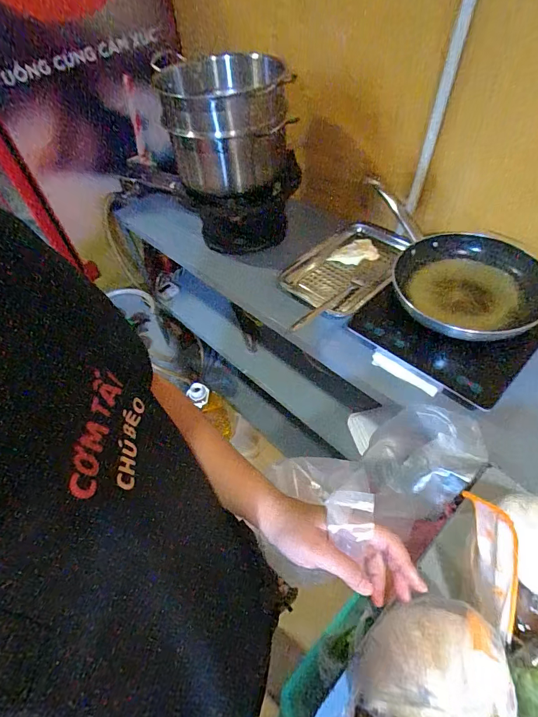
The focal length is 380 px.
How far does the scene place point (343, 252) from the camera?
35.94 inches

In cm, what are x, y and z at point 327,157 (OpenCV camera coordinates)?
(15.0, -51.5, 96.5)

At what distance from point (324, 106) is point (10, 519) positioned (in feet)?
2.884

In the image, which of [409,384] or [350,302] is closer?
[409,384]

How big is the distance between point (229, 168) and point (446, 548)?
80.0 centimetres

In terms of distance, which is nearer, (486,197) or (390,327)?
(390,327)

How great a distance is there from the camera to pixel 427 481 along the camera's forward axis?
511 millimetres

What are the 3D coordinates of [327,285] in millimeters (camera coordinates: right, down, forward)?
(131, -164, 849)

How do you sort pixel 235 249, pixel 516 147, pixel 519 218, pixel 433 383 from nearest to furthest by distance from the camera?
pixel 433 383, pixel 516 147, pixel 519 218, pixel 235 249

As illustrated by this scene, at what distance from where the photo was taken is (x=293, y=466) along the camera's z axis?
1.568ft

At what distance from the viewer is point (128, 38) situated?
966 mm

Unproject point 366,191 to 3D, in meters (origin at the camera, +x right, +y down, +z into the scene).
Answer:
(0.237, -0.408, 0.919)

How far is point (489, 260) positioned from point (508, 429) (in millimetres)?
367

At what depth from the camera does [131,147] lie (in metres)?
1.147

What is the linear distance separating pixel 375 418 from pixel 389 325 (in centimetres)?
31.3

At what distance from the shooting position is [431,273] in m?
0.784

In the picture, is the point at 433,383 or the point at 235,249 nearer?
the point at 433,383

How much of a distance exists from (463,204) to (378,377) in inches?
19.93

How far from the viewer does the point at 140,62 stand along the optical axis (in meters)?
0.965

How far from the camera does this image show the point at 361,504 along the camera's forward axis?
35.9 centimetres

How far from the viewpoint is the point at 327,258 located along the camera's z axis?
901 mm

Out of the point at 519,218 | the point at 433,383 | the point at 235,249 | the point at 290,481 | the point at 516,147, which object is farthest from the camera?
the point at 235,249

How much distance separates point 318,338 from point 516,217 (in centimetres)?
54.6
